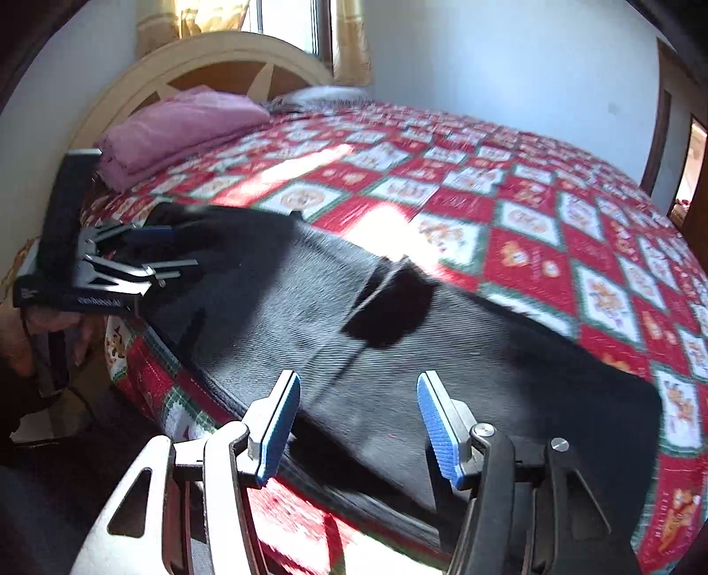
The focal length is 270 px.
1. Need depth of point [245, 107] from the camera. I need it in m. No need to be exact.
It's roughly 0.69 m from the lens.
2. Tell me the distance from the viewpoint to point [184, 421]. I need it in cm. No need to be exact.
That's 16 cm.
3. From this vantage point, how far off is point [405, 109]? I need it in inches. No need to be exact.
43 in or so.
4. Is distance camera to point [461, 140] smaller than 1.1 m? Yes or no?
Yes.
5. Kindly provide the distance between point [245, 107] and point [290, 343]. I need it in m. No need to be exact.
It's about 0.93 m.
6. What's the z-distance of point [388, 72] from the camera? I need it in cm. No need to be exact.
170 cm from the camera.
